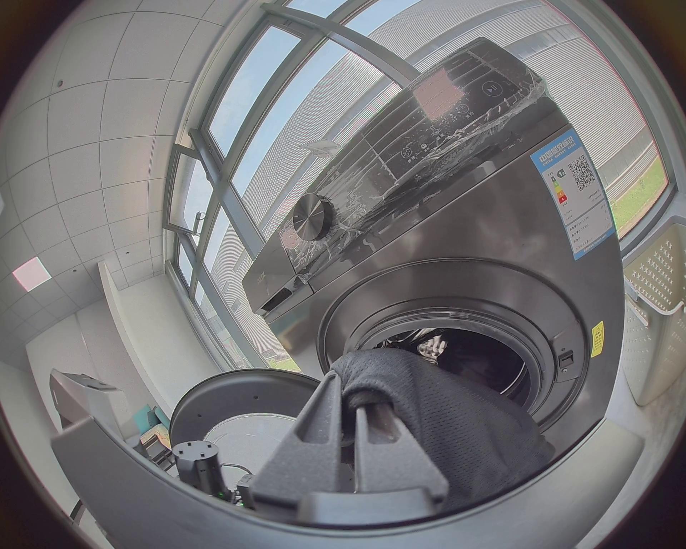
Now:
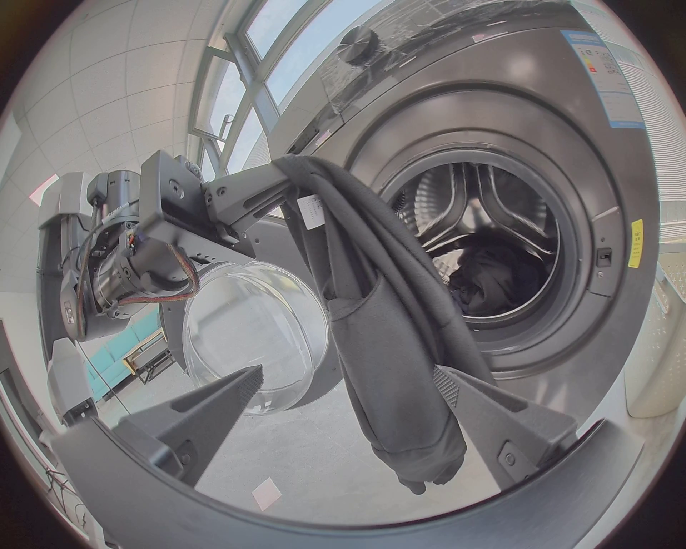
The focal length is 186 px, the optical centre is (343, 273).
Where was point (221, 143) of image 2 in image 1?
[195, 237]
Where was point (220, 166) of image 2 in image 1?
[196, 259]
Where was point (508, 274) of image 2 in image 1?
[486, 364]
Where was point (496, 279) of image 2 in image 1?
[476, 371]
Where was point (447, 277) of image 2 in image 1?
[435, 360]
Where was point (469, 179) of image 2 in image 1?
hidden
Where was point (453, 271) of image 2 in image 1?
[439, 353]
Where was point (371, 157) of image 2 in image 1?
[345, 319]
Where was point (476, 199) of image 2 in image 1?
hidden
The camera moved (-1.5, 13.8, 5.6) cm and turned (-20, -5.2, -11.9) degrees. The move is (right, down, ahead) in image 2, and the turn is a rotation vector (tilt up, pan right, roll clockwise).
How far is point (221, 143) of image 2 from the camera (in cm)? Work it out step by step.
Same point in image 1: (195, 237)
Lens distortion: too large to triangulate
Depth ≈ 183.0 cm
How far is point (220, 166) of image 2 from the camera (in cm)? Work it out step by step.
Same point in image 1: (196, 259)
Lens distortion: too large to triangulate
Depth ≈ 211.6 cm
